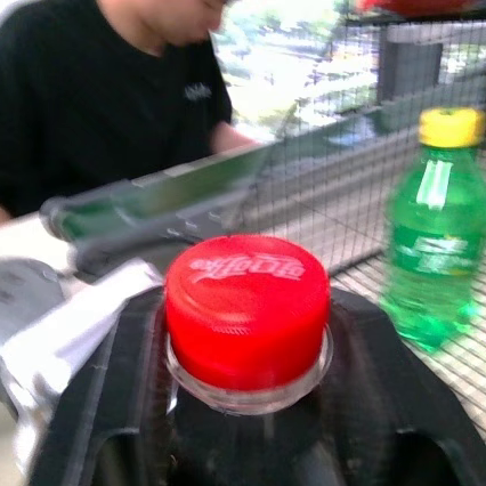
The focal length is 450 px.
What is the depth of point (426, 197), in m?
0.257
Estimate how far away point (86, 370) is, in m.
0.068
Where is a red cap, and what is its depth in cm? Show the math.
Pixel: (246, 296)
Endpoints: (167, 313), (327, 313)
Apparent size = 327 - 167 = 160 px
True size ≈ 2.5 cm
Depth = focal length · true size / apparent size = 450 · 2.5 / 160 = 7.0 cm
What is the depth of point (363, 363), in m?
0.067
